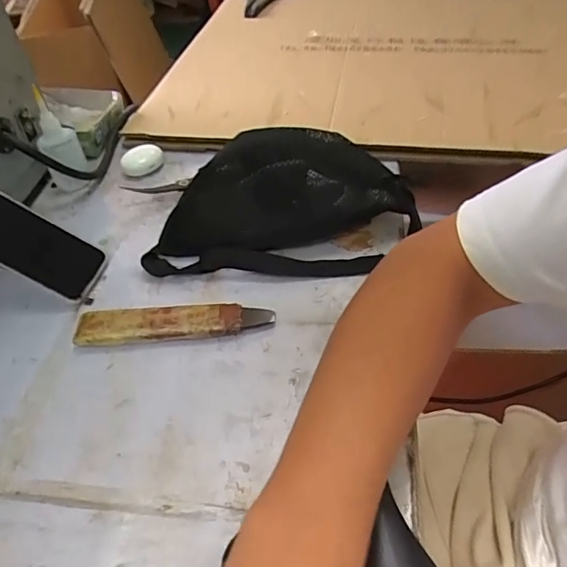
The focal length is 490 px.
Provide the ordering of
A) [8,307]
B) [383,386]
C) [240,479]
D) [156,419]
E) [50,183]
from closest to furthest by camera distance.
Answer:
[383,386] → [240,479] → [156,419] → [8,307] → [50,183]

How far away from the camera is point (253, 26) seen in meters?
0.917

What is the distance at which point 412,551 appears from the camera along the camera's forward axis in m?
0.327

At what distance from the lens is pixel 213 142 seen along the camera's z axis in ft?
2.184

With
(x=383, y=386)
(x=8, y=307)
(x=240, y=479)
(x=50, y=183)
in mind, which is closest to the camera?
(x=383, y=386)

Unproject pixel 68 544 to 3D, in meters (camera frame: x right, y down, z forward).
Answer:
(-0.155, 0.188, 0.354)

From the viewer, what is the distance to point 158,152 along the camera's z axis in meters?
0.669

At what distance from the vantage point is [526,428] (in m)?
0.534

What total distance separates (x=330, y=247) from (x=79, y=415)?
0.298 metres

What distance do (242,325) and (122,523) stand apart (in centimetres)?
18.9

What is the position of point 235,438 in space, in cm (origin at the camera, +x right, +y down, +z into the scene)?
(-3.9, 12.6, 40.1)

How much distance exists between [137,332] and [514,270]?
32.6cm

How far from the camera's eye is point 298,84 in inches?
30.64

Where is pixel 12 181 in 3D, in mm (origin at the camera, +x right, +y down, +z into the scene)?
(-300, -113, 544)

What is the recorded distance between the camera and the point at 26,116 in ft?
1.983

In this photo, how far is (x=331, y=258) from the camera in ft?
1.738

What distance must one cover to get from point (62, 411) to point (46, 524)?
0.306ft

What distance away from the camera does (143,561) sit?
34.3 centimetres

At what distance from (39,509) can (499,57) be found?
868mm

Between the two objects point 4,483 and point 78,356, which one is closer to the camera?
point 4,483

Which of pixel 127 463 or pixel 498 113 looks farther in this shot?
pixel 498 113

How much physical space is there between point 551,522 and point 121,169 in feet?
2.021
